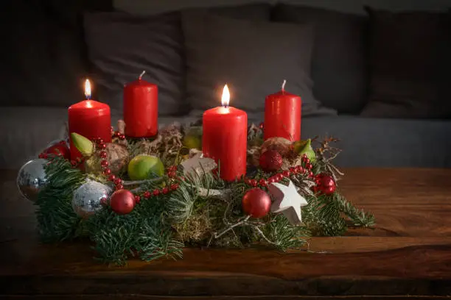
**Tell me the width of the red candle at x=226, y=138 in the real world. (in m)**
0.07 m.

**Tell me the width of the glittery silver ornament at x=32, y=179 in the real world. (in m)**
0.06 m.

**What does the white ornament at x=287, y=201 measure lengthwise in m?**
0.06 m.

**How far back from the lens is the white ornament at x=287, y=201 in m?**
1.15 m.

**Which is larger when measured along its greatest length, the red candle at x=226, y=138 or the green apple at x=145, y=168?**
The red candle.

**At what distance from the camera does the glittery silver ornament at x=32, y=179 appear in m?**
1.28 m.

